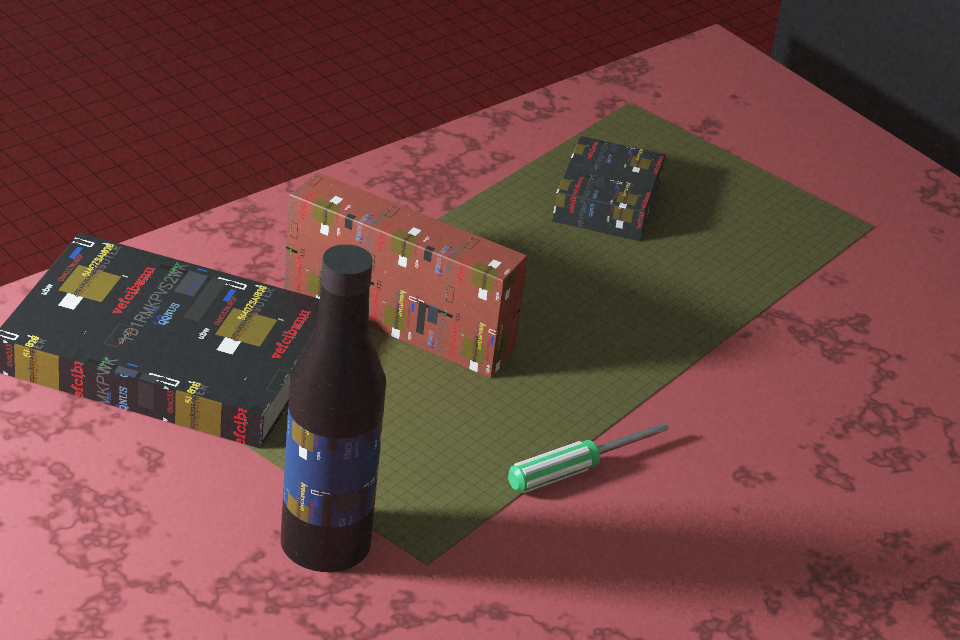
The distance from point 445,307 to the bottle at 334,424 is 0.26 m.
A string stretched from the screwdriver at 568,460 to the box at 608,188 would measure 0.32 m.
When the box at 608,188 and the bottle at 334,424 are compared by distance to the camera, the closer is the bottle.
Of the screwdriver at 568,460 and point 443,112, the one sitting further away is point 443,112.
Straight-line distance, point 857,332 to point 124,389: 0.56 m.
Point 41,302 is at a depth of 1.60 m.
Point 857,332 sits 1.72 m from the camera.
